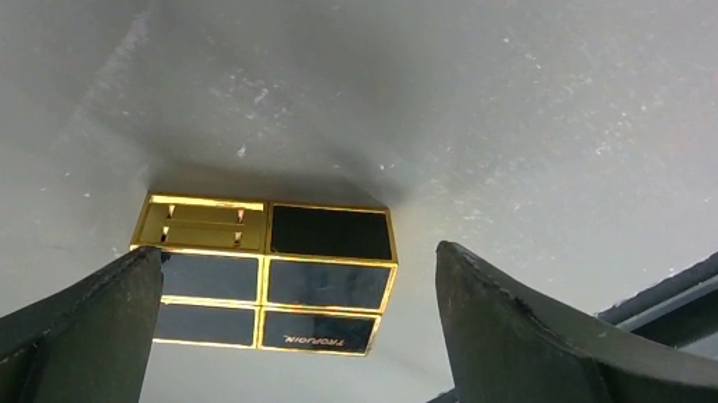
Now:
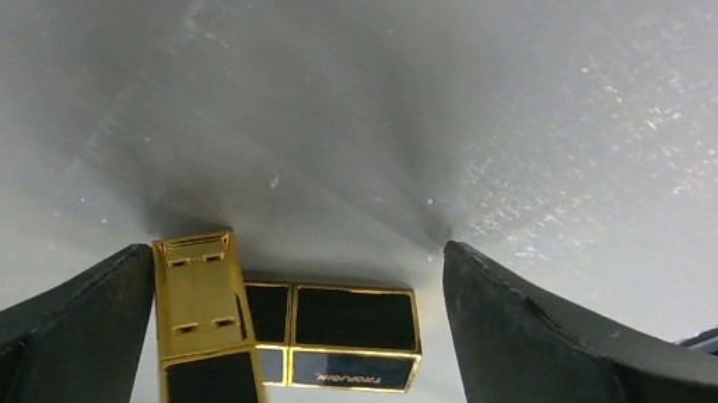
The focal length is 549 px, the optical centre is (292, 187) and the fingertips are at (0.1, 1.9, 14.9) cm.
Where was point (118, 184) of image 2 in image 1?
[102, 154]
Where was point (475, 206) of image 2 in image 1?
[424, 171]
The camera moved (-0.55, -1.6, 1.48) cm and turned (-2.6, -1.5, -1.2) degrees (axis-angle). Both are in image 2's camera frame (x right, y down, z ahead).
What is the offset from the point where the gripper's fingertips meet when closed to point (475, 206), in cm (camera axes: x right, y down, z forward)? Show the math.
In image 1: (424, 171)
Lens distortion: small
With the camera's turn undone = (424, 171) rotated by (2.6, 1.5, 1.2) degrees = (440, 149)
Shift in y = 149 - 206 = -57 px
Pixels from centre = 149 - 187 = -38 px
Depth = (focal length · move down - pixels from centre · move ahead) / shift = (549 · (-1.6) - (-38) · 1.48) / (-57) = (-878.4 - (-56.24)) / (-57) = -822.16 / (-57) = 14.4 cm
Right of the camera = (x - centre x) · depth / focal length = (475 - 292) · 14.4 / 549 = 4.8 cm
Down from the camera = (y - centre y) · depth / focal length = (206 - 187) · 14.4 / 549 = 0.5 cm
Offset = (right, down, depth) - fingertips = (4.8, 0.5, 14.4) - (0.1, 1.9, 14.9) = (4.7, -1.4, -0.5) cm
Would the fingertips close on that exact spot? maybe
